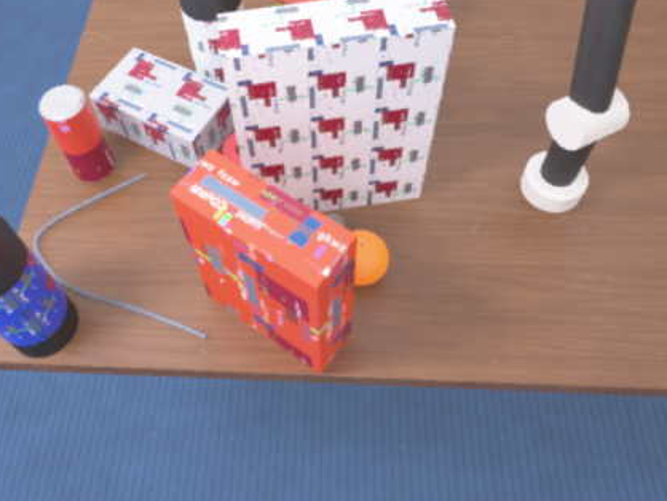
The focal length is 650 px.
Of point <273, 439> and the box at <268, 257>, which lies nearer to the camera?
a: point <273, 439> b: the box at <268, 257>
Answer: b
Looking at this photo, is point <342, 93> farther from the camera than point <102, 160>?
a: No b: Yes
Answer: a
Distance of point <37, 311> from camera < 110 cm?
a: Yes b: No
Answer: a
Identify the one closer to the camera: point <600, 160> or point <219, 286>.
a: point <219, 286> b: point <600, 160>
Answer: a
